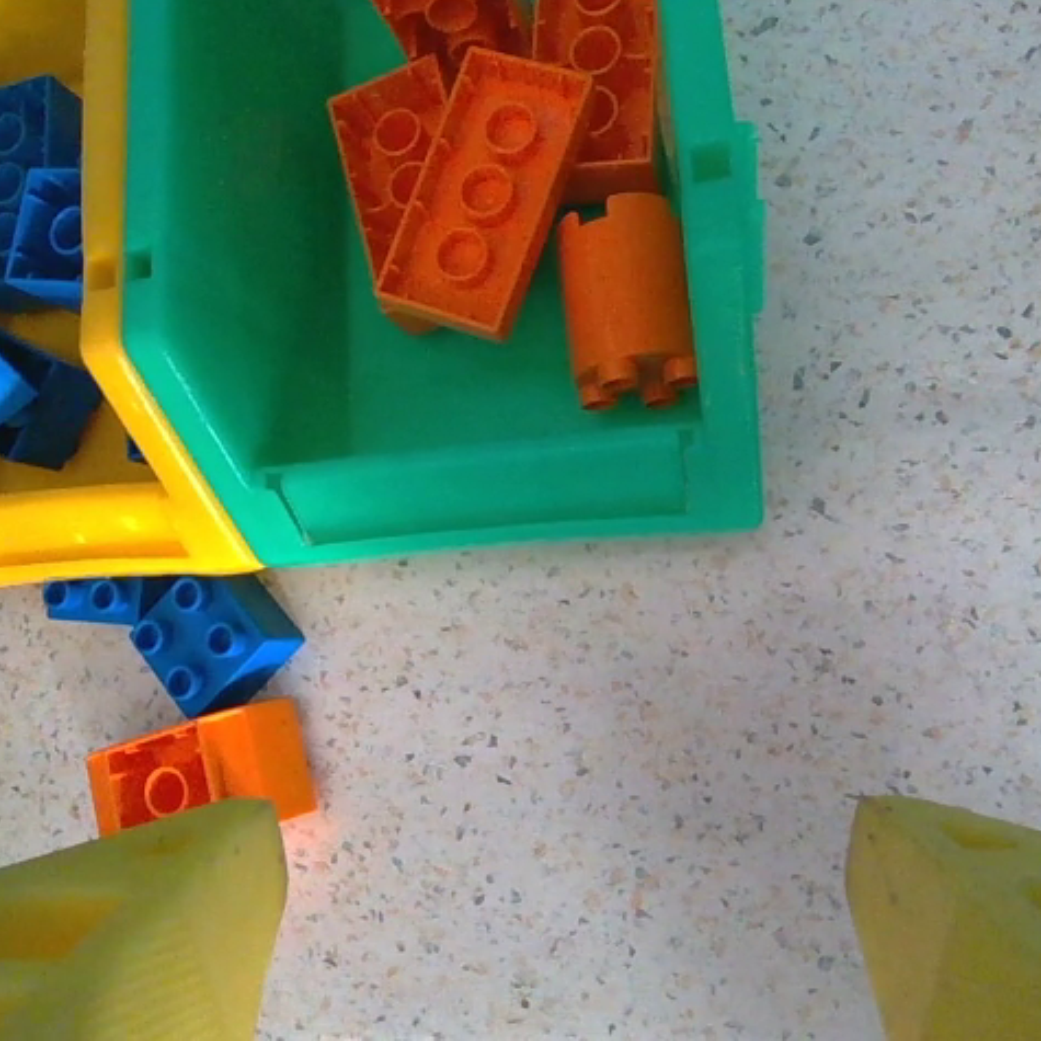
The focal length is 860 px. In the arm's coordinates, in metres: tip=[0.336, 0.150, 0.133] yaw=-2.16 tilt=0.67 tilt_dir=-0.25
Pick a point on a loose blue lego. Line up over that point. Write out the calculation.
Loose blue lego: at (200, 630)
Spot straight below the gripper: (690, 743)
Gap right in the image ≈ -0.125 m
Gap up in the image ≈ 0.028 m
Image right, in the arm's axes = (cos(yaw), sin(yaw)) = (cos(-2.16), sin(-2.16)) = (-0.556, -0.831)
Image up, in the arm's axes = (-sin(yaw), cos(yaw)) = (0.831, -0.556)
Move = gap right × image right + gap up × image up = -0.125 × (-0.556, -0.831) + 0.028 × (0.831, -0.556) = (0.093, 0.088) m
Goal = tip + move = (0.336, 0.150) + (0.093, 0.088) = (0.429, 0.238) m
Length of the move = √(0.093² + 0.088²) = 0.128 m
Lined up before the move (within 0.02 m)? 0.128 ≥ 0.02, so no
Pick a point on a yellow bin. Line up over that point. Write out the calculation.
Yellow bin: at (1, 540)
Spot straight below the gripper: (690, 743)
Gap right in the image ≈ -0.171 m
Gap up in the image ≈ 0.052 m
Image right, in the arm's axes = (cos(yaw), sin(yaw)) = (cos(-2.16), sin(-2.16)) = (-0.556, -0.831)
Image up, in the arm's axes = (-sin(yaw), cos(yaw)) = (0.831, -0.556)
Move = gap right × image right + gap up × image up = -0.171 × (-0.556, -0.831) + 0.052 × (0.831, -0.556) = (0.138, 0.113) m
Goal = tip + move = (0.336, 0.150) + (0.138, 0.113) = (0.474, 0.263) m
Length of the move = √(0.138² + 0.113²) = 0.178 m
Lined up before the move (within 0.02 m)? 0.178 ≥ 0.02, so no
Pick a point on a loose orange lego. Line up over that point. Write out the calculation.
Loose orange lego: at (200, 765)
Spot straight below the gripper: (690, 743)
Gap right in the image ≈ -0.124 m
Gap up in the image ≈ -0.006 m
Image right, in the arm's axes = (cos(yaw), sin(yaw)) = (cos(-2.16), sin(-2.16)) = (-0.556, -0.831)
Image up, in the arm's axes = (-sin(yaw), cos(yaw)) = (0.831, -0.556)
Move = gap right × image right + gap up × image up = -0.124 × (-0.556, -0.831) + (-0.006) × (0.831, -0.556) = (0.064, 0.106) m
Goal = tip + move = (0.336, 0.150) + (0.064, 0.106) = (0.400, 0.256) m
Length of the move = √(0.064² + 0.106²) = 0.124 m
Lined up before the move (within 0.02 m)? 0.124 ≥ 0.02, so no
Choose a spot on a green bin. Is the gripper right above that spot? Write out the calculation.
Green bin: at (507, 505)
Spot straight below the gripper: (690, 743)
Gap right in the image ≈ -0.033 m
Gap up in the image ≈ 0.053 m
Image right, in the arm's axes = (cos(yaw), sin(yaw)) = (cos(-2.16), sin(-2.16)) = (-0.556, -0.831)
Image up, in the arm's axes = (-sin(yaw), cos(yaw)) = (0.831, -0.556)
Move = gap right × image right + gap up × image up = -0.033 × (-0.556, -0.831) + 0.053 × (0.831, -0.556) = (0.062, -0.002) m
Goal = tip + move = (0.336, 0.150) + (0.062, -0.002) = (0.398, 0.148) m
Length of the move = √(0.062² + (-0.002)²) = 0.062 m
Lined up (within 0.02 m)? 0.062 ≥ 0.02, so no
